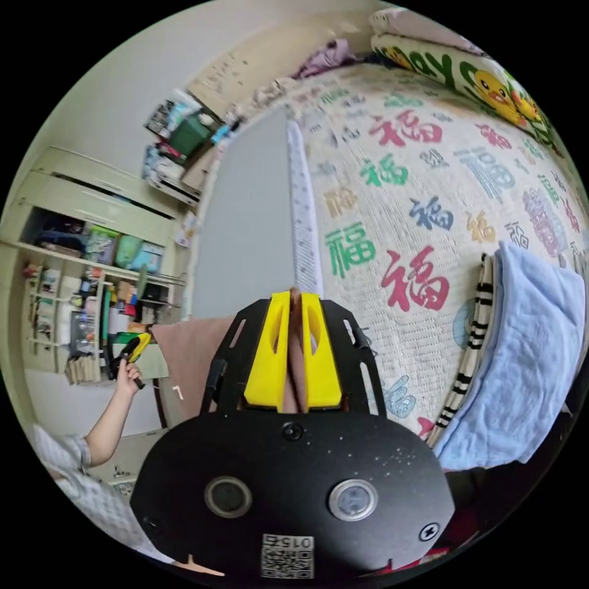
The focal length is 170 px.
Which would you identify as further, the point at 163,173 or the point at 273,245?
the point at 163,173

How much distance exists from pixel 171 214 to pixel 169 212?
0.181ft

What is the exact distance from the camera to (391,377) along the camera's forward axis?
0.30 metres

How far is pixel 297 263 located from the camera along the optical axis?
454 millimetres

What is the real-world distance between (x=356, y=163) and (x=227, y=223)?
54.7cm

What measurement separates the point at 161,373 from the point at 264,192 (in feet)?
8.82

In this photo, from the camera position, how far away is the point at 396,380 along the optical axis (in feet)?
0.98

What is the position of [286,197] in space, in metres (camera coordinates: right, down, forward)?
(-0.031, -0.339, 0.515)

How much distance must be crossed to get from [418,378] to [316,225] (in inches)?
17.63

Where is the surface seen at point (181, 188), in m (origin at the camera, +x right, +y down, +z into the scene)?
(-1.431, -1.386, 1.618)

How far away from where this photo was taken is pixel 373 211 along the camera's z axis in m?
0.37

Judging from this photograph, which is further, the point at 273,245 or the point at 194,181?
the point at 194,181

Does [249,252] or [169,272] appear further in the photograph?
[169,272]

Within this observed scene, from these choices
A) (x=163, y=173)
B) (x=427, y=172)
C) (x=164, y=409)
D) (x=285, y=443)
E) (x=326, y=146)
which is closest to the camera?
(x=285, y=443)

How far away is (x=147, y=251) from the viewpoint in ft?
6.66

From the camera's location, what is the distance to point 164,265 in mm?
2222

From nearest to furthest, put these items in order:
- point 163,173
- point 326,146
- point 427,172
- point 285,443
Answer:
point 285,443 → point 427,172 → point 326,146 → point 163,173

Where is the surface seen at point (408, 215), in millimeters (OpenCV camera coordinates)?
(260, -197, 324)

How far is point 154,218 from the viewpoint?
2.02 metres

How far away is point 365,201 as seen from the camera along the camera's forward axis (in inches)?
15.06

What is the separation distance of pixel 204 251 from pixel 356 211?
0.67 metres

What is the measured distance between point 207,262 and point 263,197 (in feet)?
1.18

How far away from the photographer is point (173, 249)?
2.34 meters
